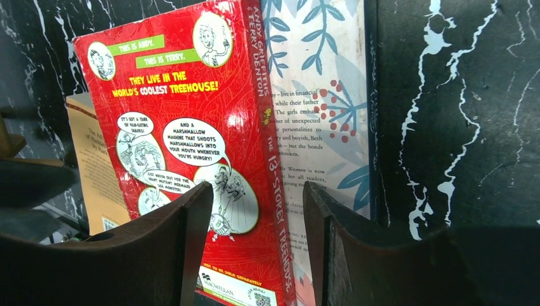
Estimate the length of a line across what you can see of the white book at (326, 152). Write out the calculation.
True size ~ 4.9 cm
Opposite edges: (280, 153), (376, 152)
Size in pixels = sqrt((376 - 280)**2 + (153 - 152)**2) = 96 px
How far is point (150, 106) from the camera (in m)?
0.165
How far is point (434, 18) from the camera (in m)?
0.115
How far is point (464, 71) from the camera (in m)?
0.116
